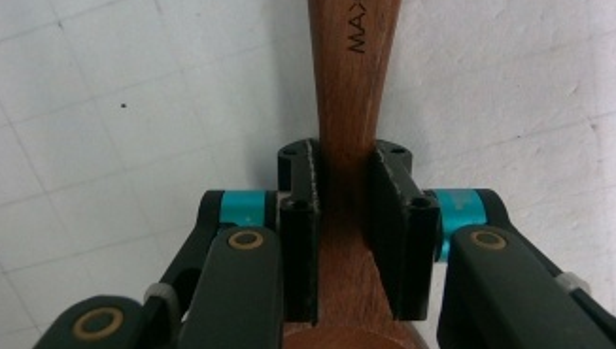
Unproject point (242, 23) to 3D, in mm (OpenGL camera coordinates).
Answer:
(-15, 36, -95)

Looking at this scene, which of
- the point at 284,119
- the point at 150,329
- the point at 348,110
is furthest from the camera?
the point at 284,119

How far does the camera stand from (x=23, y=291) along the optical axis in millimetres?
121

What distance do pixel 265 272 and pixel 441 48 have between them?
2.70 inches

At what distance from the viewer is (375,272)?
9.2 centimetres

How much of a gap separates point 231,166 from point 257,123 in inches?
0.54

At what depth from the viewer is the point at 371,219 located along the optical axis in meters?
0.090

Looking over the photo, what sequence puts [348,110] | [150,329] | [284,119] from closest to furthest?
1. [150,329]
2. [348,110]
3. [284,119]

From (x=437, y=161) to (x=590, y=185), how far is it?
41mm

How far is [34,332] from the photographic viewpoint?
4.96 inches

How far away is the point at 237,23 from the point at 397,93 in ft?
0.138

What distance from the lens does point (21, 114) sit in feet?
0.337

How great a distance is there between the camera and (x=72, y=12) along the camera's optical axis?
9.4 centimetres

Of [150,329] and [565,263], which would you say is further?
[565,263]

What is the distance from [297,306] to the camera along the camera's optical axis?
0.073 meters

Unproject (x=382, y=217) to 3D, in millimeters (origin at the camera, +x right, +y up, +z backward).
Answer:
(15, -9, -82)

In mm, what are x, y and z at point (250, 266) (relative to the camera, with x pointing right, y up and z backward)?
(-9, -14, -62)

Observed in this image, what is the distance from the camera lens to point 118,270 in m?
0.118

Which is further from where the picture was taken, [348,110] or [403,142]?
[403,142]

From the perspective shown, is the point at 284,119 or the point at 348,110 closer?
the point at 348,110

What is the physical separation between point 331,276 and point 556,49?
0.245 feet

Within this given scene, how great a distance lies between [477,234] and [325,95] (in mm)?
38

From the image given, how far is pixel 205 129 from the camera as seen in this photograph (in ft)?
0.341
